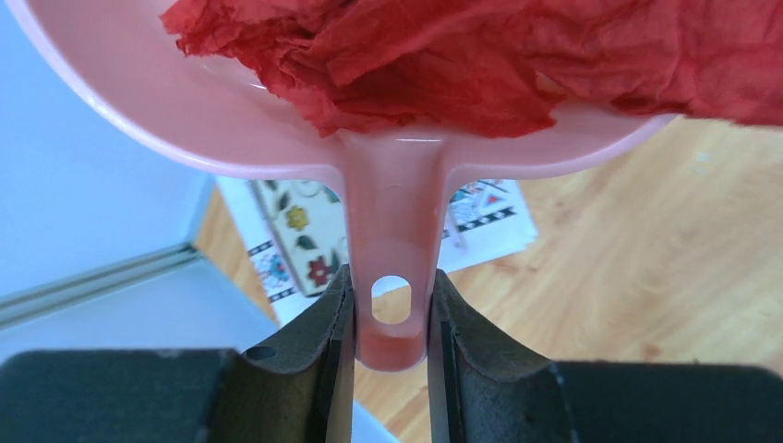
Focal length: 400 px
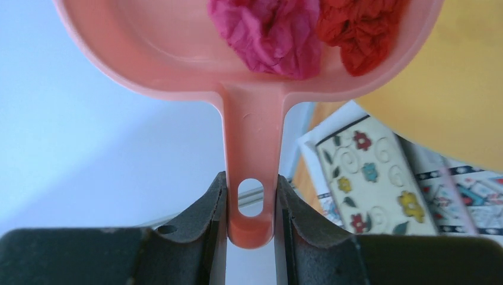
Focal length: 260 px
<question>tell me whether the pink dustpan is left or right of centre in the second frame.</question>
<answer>left</answer>
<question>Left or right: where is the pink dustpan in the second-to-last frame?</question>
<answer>left</answer>
